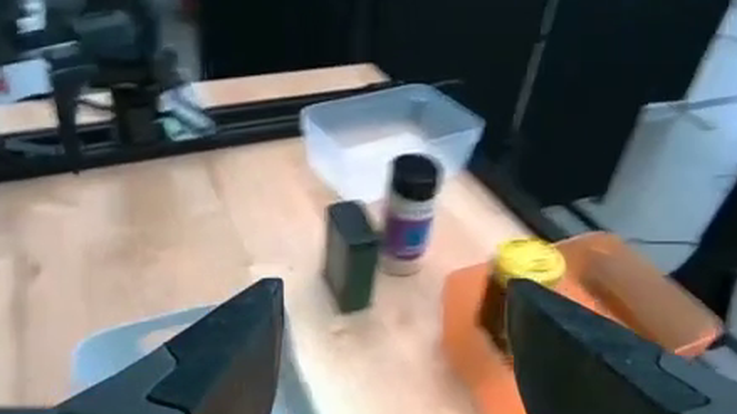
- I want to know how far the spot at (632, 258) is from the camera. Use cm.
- 48.4 centimeters from the camera.
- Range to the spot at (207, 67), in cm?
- 162.5 centimeters.
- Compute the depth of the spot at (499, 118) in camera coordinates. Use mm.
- Looks like 1690 millimeters.
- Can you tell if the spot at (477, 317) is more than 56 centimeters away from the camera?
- Nope.
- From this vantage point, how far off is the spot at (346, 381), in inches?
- Close to 16.7 inches.
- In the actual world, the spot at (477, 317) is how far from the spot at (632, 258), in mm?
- Approximately 159 millimeters.
